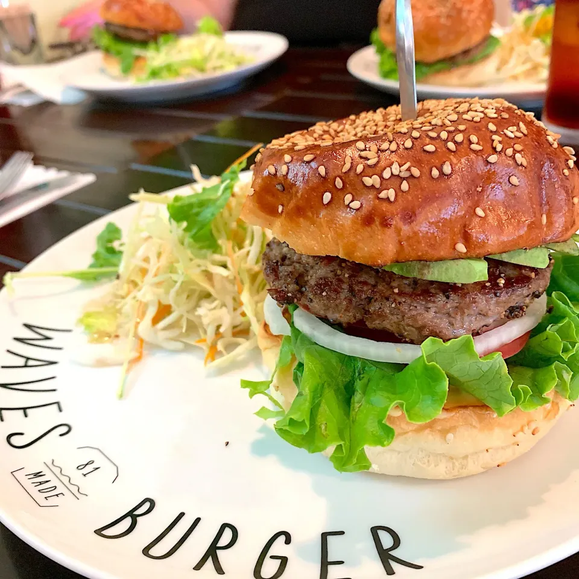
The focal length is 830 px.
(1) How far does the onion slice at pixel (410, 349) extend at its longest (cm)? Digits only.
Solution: 9.9
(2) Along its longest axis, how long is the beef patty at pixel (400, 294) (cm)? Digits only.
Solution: 10.2
